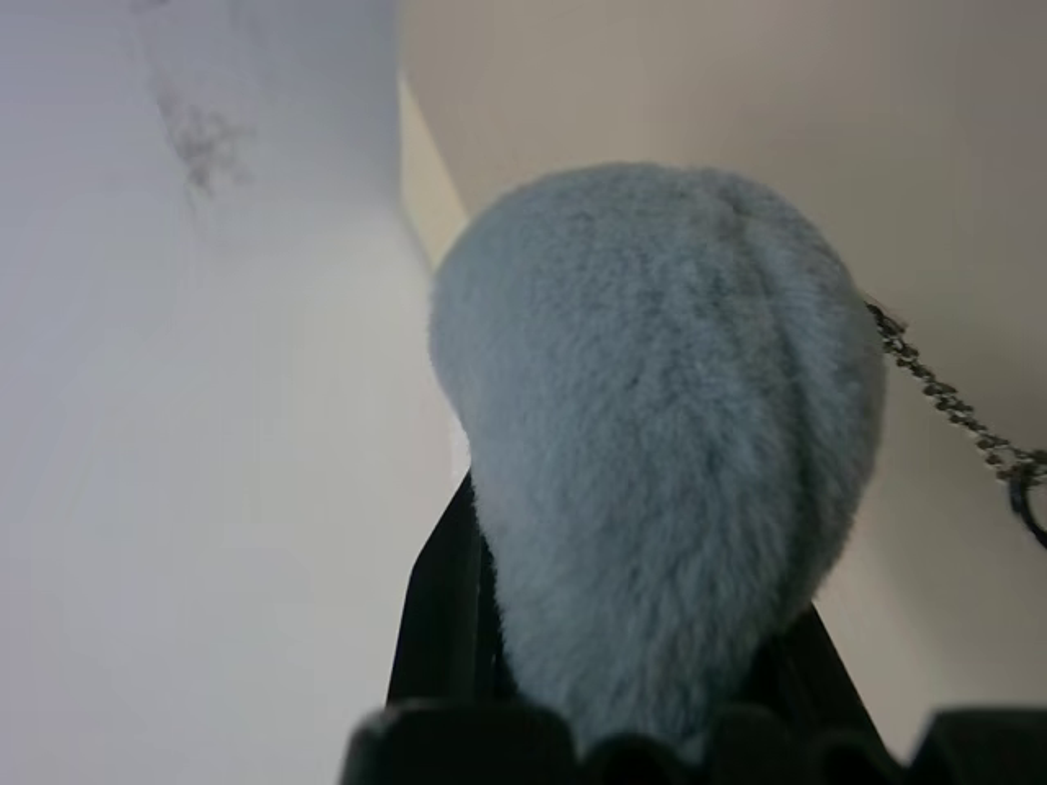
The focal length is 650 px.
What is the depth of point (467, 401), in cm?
6.5
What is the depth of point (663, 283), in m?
0.063
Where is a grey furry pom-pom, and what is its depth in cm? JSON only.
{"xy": [655, 444], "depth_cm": 5.7}
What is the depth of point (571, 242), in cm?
6.5
